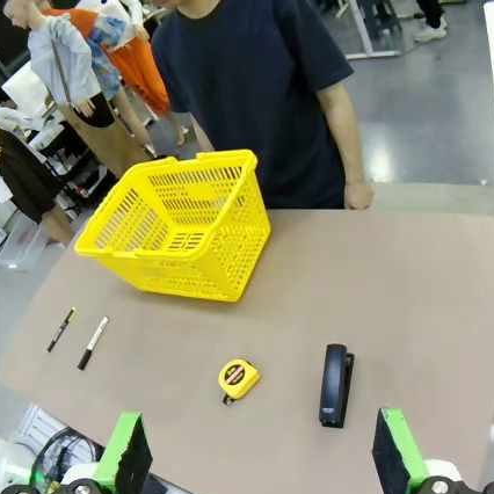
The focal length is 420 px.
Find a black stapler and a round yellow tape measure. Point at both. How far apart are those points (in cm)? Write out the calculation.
Black stapler: pixel (339, 362), depth: about 58.7 cm
Round yellow tape measure: pixel (238, 376), depth: about 67.9 cm
Offset in the image plane: about 15.2 cm
Depth offset = 67.9 - 58.7 = 9.2 cm
Total distance = sqrt(offset in the image plane^2 + depth offset^2) = sqrt(15.2^2 + 9.2^2) = 17.8 cm
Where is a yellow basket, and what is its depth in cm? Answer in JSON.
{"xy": [181, 229], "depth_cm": 100.2}
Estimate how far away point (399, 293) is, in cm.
66.8
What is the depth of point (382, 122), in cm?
246.0
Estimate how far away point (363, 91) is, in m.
2.764
